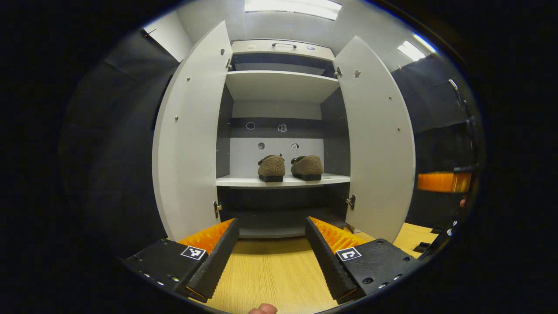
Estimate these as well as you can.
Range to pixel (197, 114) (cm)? 25.8 centimeters
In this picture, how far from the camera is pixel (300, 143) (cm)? 68.8 centimeters
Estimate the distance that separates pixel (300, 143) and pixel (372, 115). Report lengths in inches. 16.1 inches
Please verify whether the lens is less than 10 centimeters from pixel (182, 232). no
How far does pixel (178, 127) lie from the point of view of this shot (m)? 0.190 meters
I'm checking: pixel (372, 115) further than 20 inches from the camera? no
